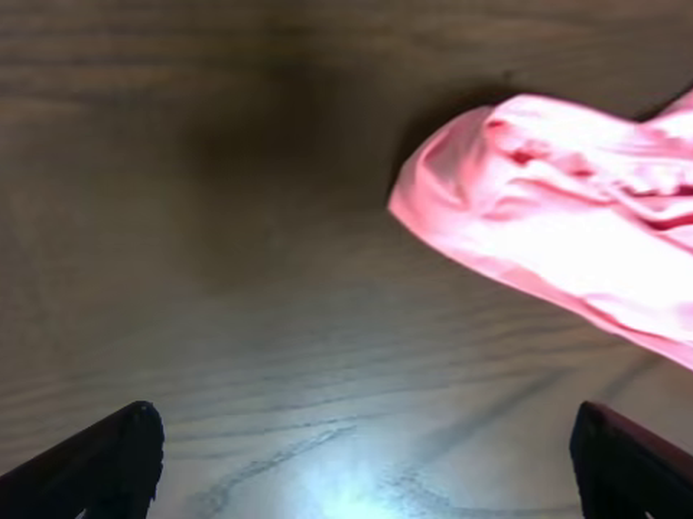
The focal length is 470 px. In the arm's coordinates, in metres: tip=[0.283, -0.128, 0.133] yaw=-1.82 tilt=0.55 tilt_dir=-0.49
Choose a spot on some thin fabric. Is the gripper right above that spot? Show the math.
Thin fabric: pixel (640, 221)
Going straight down, the gripper lands at: (316, 347)
Offset right in the picture ~ 0.178 m
Offset up in the picture ~ 0.069 m
Picture right, in the arm's axes = (cos(yaw), sin(yaw)) = (cos(-1.82), sin(-1.82)) = (-0.247, -0.969)
Picture up, in the arm's axes = (-sin(yaw), cos(yaw)) = (0.969, -0.247)
Move = offset right * picture right + offset up * picture up = 0.178 * (-0.247, -0.969) + 0.069 * (0.969, -0.247) = (0.023, -0.190) m
New position = tip + move = (0.283, -0.128) + (0.023, -0.190) = (0.306, -0.318) m
Length of the move = sqrt(0.023**2 + (-0.190)**2) = 0.191 m
Lined up (within 0.02 m)? 0.191 >= 0.02, so no
